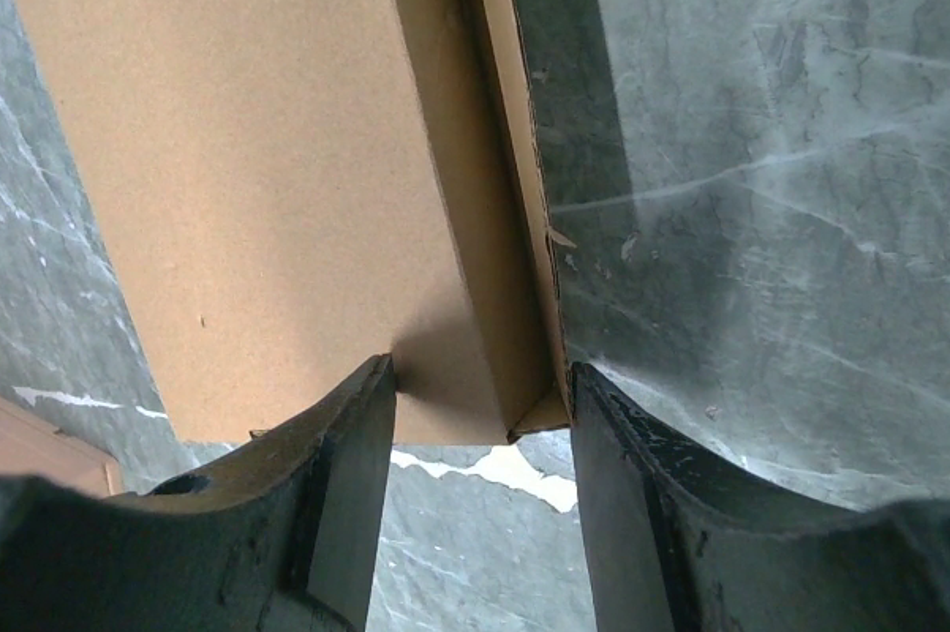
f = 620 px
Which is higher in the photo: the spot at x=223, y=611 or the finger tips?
The finger tips
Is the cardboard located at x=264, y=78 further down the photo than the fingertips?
No
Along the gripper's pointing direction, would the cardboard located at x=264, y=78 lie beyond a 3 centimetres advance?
Yes
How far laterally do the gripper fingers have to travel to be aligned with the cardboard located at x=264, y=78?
5.5 centimetres left
